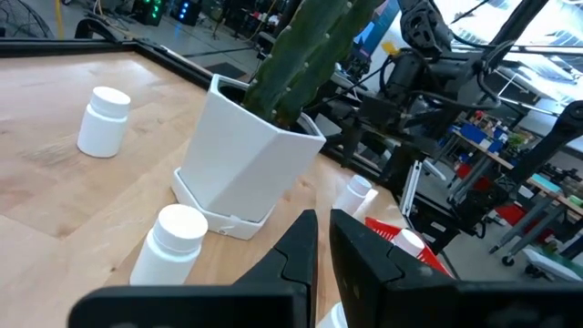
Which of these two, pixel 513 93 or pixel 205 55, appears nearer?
pixel 205 55

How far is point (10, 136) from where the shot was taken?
11.51 inches

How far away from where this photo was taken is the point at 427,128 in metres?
0.74

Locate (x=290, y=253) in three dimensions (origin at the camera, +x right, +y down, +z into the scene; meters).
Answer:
(-0.001, 0.021, 0.071)

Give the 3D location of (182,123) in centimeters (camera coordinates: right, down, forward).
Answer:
(-19.1, -7.5, 50.4)

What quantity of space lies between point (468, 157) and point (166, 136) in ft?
15.15

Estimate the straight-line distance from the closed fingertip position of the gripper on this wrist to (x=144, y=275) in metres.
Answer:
0.17

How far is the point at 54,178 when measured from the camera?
27.7 cm

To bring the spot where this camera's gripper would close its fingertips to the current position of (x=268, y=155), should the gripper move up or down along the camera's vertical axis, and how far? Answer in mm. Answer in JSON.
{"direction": "up", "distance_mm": 30}

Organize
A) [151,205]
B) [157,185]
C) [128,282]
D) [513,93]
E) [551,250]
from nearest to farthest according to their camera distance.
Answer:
[128,282]
[151,205]
[157,185]
[551,250]
[513,93]

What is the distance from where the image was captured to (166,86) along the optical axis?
0.60 meters

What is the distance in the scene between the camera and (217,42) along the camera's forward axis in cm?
426.0

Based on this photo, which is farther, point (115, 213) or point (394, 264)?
point (115, 213)

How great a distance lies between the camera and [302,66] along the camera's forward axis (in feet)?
0.94

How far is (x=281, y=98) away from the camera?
29.9cm

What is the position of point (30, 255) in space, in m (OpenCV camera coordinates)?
(-0.191, 0.064, 0.211)

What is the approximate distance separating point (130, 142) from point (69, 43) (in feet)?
0.91

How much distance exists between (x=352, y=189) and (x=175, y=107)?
35.1 centimetres

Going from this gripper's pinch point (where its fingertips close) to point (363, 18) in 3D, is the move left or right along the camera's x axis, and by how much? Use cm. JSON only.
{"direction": "right", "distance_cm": 5.7}

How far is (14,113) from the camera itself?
0.32 m

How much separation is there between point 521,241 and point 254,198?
162.68 inches

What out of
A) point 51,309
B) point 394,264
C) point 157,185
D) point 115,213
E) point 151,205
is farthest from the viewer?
point 157,185

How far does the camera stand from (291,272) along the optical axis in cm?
6.2

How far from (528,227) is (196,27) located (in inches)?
202.02

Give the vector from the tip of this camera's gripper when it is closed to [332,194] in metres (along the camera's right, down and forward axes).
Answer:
(0.064, 0.034, 0.465)

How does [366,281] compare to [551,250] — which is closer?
[366,281]

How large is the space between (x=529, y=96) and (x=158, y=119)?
5081 mm
